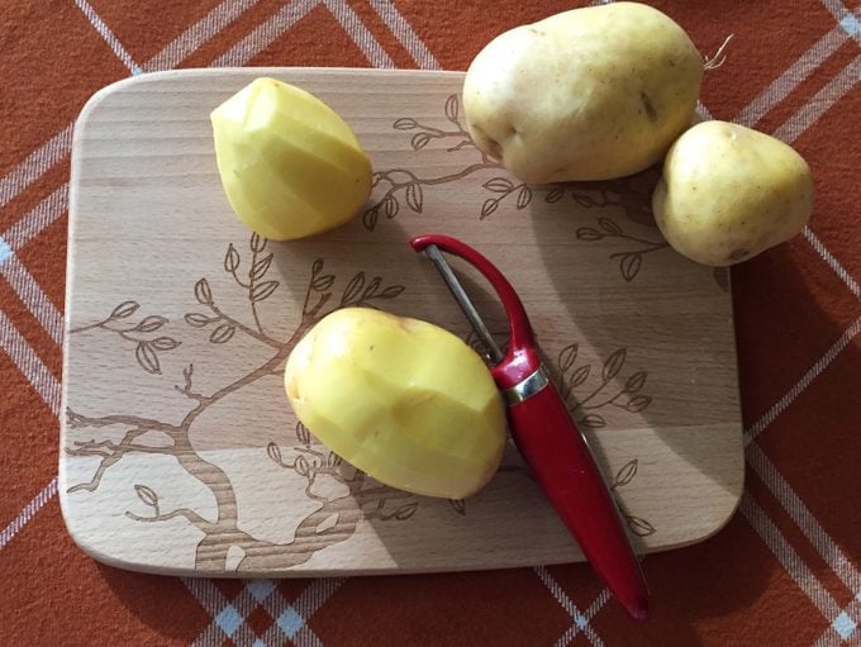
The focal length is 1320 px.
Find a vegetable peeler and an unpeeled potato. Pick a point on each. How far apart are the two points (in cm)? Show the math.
Vegetable peeler: pixel (547, 432), depth: about 55.7 cm
Unpeeled potato: pixel (731, 194), depth: about 54.8 cm
Offset in the image plane: about 12.5 cm
Depth offset = 55.7 - 54.8 = 0.9 cm
Straight-line distance = sqrt(offset in the image plane^2 + depth offset^2) = sqrt(12.5^2 + 0.9^2) = 12.5 cm
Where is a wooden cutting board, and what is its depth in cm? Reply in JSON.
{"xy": [252, 296], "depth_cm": 58.2}
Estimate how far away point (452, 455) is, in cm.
53.6
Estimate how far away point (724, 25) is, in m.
0.629
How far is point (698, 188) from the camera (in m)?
0.554
